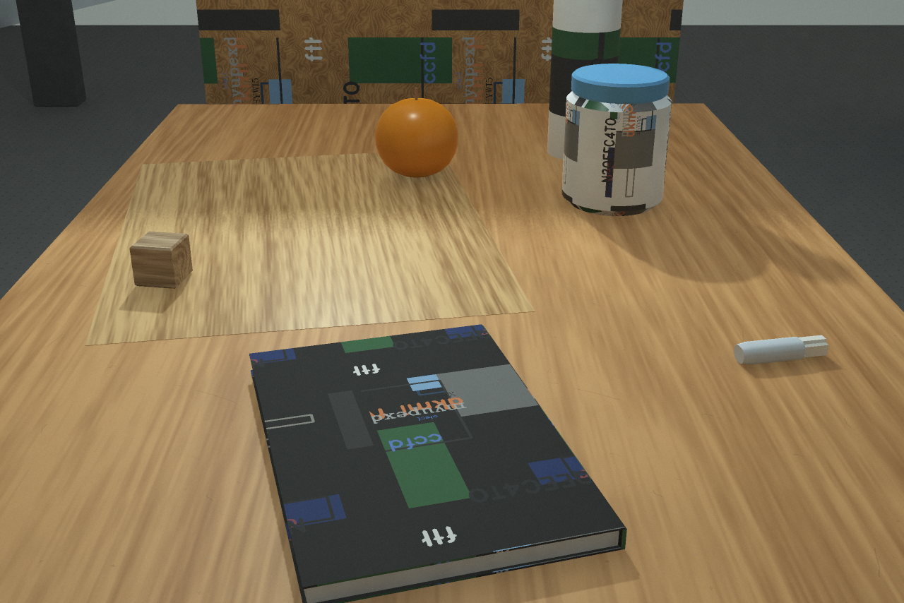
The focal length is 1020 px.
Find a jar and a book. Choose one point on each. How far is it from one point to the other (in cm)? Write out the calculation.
Jar: at (616, 138), depth ≈ 76.8 cm
Book: at (419, 466), depth ≈ 46.8 cm
Gap across the image ≈ 24.1 cm
Depth gap = 76.8 - 46.8 = 30.0 cm
Straight-line distance = √(gap across the image² + depth gap²) = √(24.1² + 30.0²) = 38.5 cm
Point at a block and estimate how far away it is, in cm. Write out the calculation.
Location: (161, 260)
Edge pixels: (131, 260), (191, 260)
Span in the image = 191 - 131 = 60 px
Real span ≈ 3.8 cm
Distance = focal length · real span / span in the image = 1020 · 3.8 / 60 = 64.6 cm
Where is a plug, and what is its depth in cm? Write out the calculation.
Location: (780, 349)
Edge pixels: (734, 354), (829, 345)
Span in the image = √((829 - 734)² + (354 - 345)²) = 95 px
Real span ≈ 5.5 cm
Distance = focal length · real span / span in the image = 1020 · 5.5 / 95 = 59.1 cm
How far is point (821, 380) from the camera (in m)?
0.564
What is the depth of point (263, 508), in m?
0.459
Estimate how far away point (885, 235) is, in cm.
255.1
